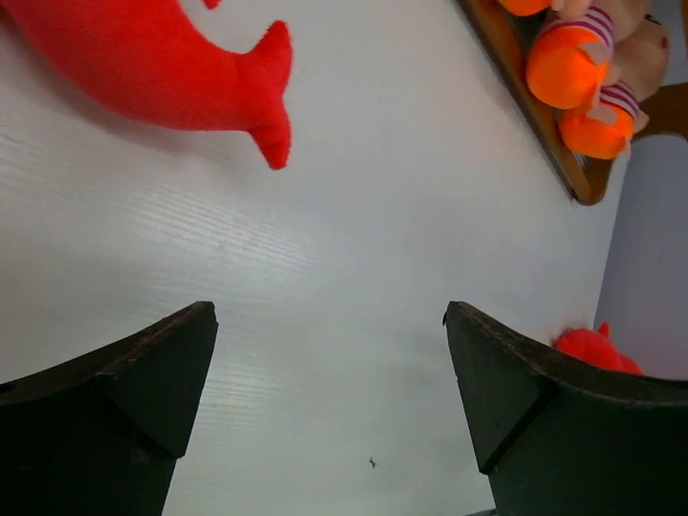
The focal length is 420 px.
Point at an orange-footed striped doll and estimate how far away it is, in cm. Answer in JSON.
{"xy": [570, 67], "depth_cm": 38.2}
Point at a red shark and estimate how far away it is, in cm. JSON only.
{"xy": [134, 54], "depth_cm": 15.8}
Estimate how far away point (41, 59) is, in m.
0.185
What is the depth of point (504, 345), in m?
0.100
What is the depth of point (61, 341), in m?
0.201
